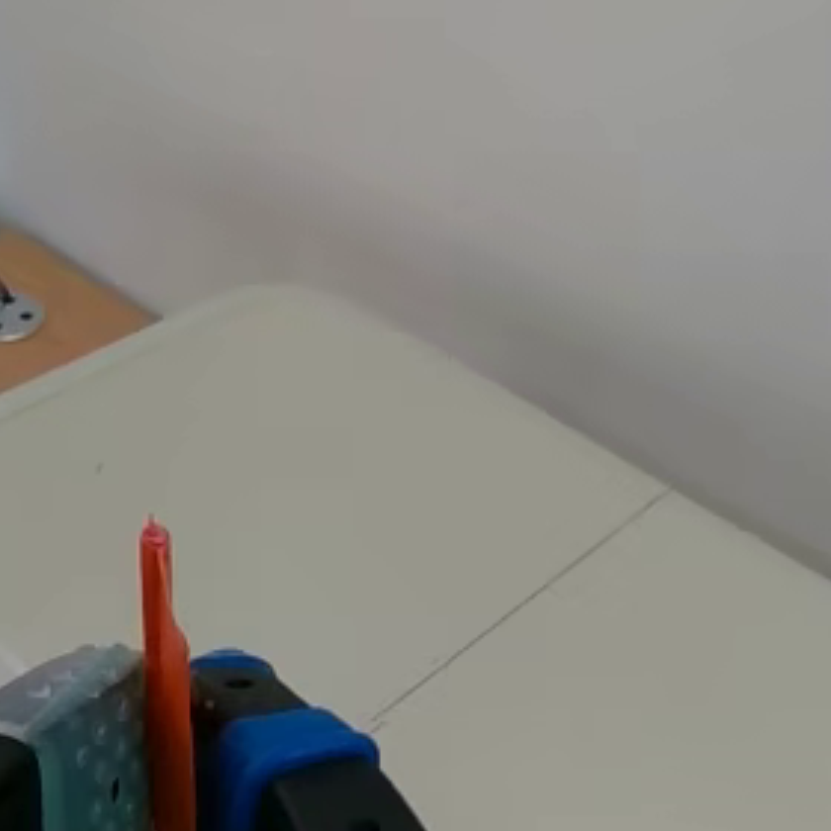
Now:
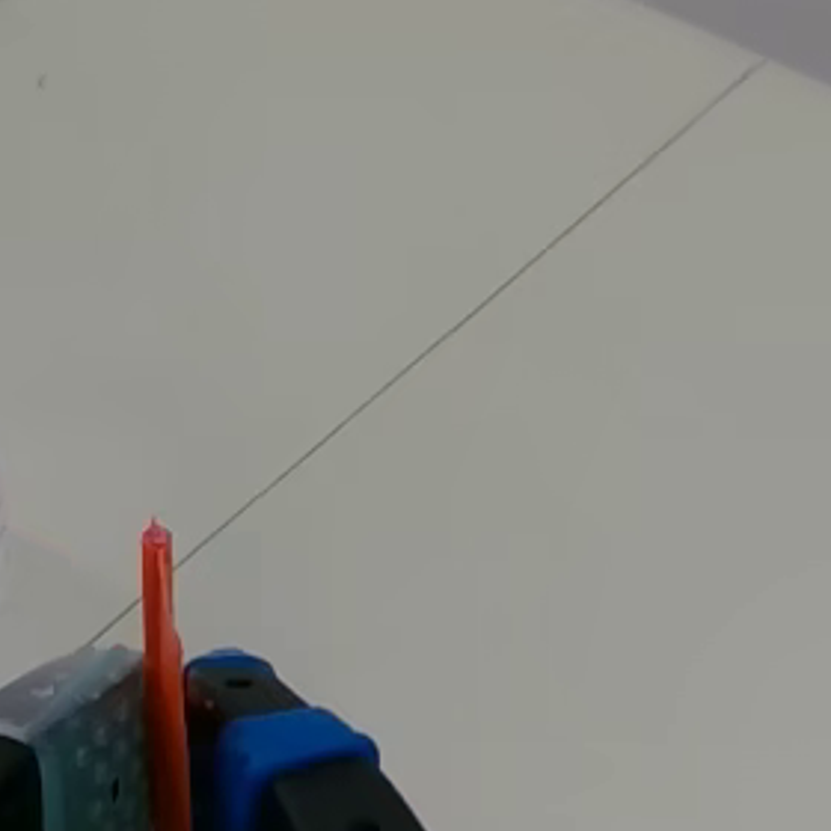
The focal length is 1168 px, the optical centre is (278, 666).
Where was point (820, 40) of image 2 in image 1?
[727, 460]
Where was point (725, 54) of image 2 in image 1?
[640, 484]
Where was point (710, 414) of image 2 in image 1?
[601, 787]
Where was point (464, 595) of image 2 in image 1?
out of view
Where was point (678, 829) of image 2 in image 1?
out of view
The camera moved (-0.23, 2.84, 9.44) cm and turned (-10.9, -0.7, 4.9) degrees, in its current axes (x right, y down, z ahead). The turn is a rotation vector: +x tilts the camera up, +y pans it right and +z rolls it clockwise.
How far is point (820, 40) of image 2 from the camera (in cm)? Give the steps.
Match in image 1: (727, 460)
Lens distortion: too large to triangulate
Depth by eye ≈ 54.2 cm
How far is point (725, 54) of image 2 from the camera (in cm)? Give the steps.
Match in image 1: (640, 484)
Lens distortion: too large to triangulate
Depth by eye ≈ 45.5 cm
